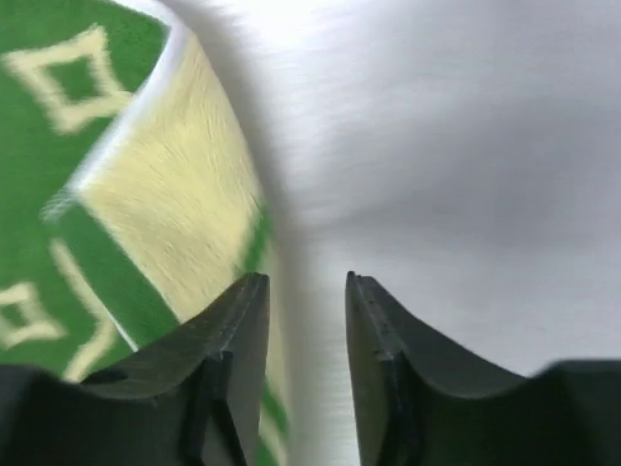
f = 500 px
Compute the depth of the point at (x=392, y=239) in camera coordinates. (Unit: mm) 178
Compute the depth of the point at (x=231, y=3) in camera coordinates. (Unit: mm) 155
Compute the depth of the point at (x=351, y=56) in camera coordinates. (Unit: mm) 155
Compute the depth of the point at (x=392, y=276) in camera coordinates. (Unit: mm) 184
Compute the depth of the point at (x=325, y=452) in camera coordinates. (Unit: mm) 226
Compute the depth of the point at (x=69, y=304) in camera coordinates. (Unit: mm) 204
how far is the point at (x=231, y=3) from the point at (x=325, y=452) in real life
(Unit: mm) 188
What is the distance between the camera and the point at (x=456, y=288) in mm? 181
